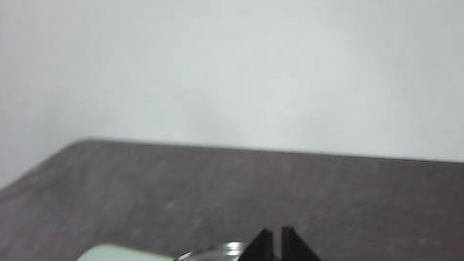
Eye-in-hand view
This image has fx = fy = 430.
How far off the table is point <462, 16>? It's 24.5 cm up.
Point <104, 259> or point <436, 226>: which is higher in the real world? It's point <104, 259>.
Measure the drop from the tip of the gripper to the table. The drop is 34.3 cm.
